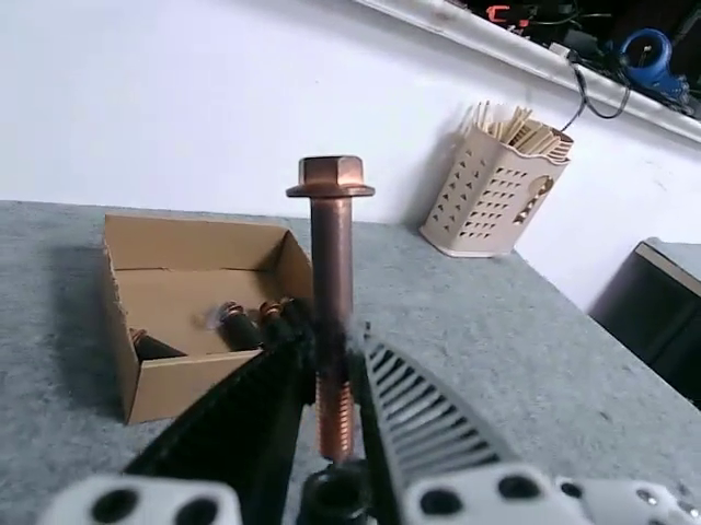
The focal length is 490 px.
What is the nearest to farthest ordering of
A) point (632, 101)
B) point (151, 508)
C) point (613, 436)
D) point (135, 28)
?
point (151, 508) < point (135, 28) < point (613, 436) < point (632, 101)

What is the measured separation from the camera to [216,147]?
46.8cm

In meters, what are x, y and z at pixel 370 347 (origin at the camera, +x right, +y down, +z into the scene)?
(0.005, 0.020, 0.114)

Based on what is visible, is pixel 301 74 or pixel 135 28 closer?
pixel 135 28

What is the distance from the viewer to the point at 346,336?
12.0 cm

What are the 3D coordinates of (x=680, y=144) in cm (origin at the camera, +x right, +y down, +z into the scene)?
(57.6, -20.5, 86.1)

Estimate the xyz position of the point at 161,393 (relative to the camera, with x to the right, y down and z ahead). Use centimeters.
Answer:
(-10.6, 7.4, 27.9)

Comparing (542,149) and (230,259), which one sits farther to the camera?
(542,149)

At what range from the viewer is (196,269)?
0.423 meters

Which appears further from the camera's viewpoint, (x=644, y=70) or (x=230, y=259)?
(x=644, y=70)

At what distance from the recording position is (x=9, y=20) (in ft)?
1.097

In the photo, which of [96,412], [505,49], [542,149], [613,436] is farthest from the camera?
[542,149]

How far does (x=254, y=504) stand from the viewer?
0.244 feet

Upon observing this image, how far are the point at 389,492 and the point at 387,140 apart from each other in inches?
20.40

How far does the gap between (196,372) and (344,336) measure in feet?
0.621

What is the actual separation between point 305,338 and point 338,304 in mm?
13

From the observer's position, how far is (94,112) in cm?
39.8

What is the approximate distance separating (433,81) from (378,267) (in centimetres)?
21.2

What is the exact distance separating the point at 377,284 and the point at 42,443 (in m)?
0.332

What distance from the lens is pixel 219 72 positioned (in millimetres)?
427

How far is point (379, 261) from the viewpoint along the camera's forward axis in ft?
1.855

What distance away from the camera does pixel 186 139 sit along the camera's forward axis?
44.9 centimetres

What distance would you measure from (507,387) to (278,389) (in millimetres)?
396
